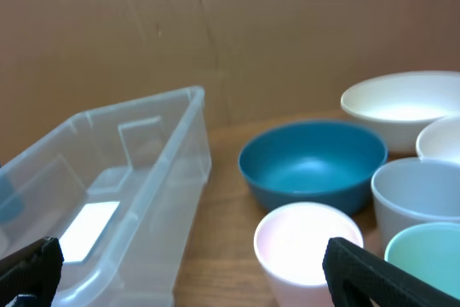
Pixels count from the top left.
Is a small leftward camera yaw a good way to centre the blue bowl near (x=312, y=161)?
[A] no
[B] yes

A

To separate the light blue cup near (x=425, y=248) from the gripper, is it good advice to move the light blue cup toward the camera image's left?
[A] yes
[B] no

B

Scanning the camera image from right to left, does the light blue cup show up earlier than the gripper?
[A] no
[B] yes

B

